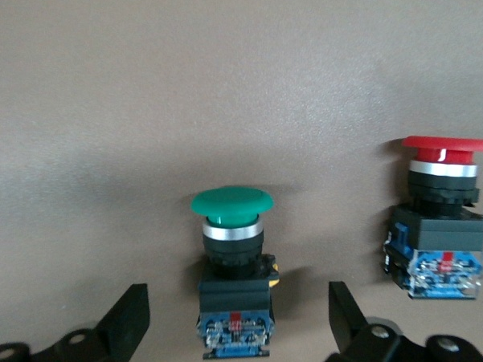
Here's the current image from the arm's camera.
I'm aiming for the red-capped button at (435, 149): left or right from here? Right
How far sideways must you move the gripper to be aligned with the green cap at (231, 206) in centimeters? 0.2 centimetres left
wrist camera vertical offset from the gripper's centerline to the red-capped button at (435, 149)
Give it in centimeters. 7.4 centimetres up
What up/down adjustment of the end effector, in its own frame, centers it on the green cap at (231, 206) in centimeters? 4.9 centimetres up
